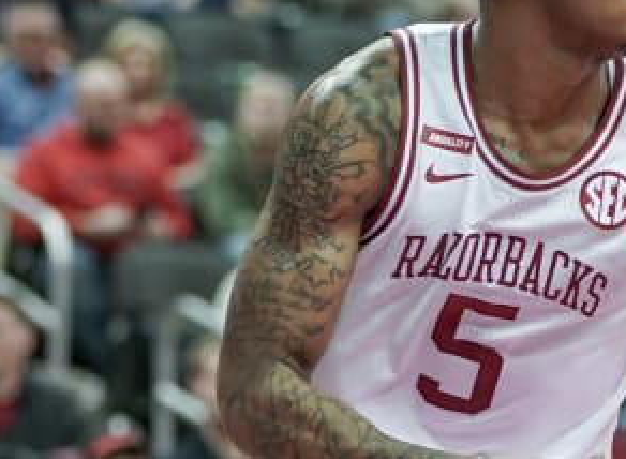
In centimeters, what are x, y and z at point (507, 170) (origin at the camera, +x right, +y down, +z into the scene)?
(34, -10, 497)

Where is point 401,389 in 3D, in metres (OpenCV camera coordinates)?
(0.16, 0.28, 5.05)

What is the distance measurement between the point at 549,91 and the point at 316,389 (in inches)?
26.8

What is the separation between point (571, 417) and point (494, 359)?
18 cm

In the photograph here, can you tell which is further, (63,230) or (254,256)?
(63,230)

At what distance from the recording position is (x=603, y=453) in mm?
4977

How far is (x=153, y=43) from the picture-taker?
12860 mm

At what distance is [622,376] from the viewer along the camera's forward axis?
5123 mm

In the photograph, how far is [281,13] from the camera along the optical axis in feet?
47.8

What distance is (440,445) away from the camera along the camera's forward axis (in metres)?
5.05

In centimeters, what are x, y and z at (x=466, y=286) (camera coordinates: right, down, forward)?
(26, 10, 495)

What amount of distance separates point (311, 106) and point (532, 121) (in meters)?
0.41

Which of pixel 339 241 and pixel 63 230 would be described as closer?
pixel 339 241

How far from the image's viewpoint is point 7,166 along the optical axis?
12439 millimetres

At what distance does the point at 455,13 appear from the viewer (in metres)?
14.0

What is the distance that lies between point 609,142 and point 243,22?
9313mm

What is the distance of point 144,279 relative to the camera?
1172 cm

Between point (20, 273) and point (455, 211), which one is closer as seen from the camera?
point (455, 211)

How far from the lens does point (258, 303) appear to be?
16.2 feet

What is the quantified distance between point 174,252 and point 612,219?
6.90 meters

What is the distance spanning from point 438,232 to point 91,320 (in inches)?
279
